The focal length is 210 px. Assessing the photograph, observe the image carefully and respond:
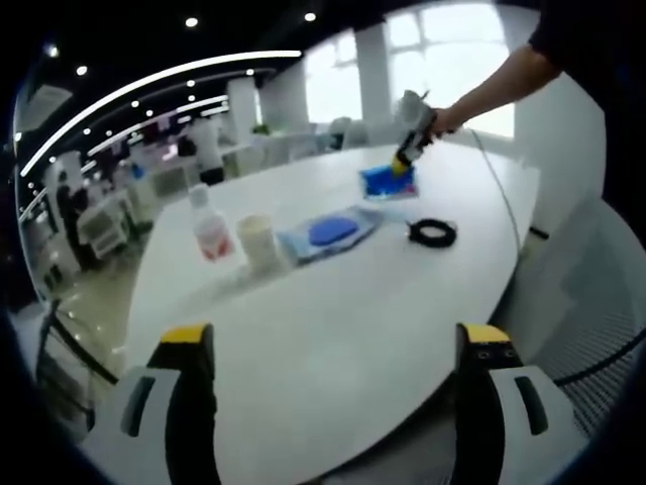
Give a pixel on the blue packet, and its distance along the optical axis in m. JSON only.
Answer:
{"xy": [384, 182], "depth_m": 0.463}

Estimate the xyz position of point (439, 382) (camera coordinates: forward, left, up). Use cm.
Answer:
(17.5, -11.9, -15.9)

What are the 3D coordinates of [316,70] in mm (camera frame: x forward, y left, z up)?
(3452, 316, 3483)

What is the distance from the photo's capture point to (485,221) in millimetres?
450

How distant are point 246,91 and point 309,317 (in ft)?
20.297

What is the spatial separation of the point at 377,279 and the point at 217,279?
0.956 feet

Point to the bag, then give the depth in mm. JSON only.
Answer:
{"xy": [328, 232], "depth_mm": 446}

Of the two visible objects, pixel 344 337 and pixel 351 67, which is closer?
pixel 344 337

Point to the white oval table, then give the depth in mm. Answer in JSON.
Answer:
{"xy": [333, 333], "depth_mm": 255}

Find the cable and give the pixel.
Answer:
(432,232)

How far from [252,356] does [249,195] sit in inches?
25.23

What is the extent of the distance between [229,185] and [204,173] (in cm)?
187.9

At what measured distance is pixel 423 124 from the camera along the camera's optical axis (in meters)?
0.337

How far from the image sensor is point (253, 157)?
2.920m

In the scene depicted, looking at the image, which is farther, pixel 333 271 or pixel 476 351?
pixel 333 271

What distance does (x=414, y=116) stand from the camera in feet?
1.070

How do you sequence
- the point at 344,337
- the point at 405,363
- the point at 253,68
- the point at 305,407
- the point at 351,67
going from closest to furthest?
the point at 305,407, the point at 405,363, the point at 344,337, the point at 351,67, the point at 253,68

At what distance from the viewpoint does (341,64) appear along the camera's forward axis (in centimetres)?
294.9

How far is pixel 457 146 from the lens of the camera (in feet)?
5.185

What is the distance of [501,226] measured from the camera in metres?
0.421

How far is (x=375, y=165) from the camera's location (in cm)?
97.7
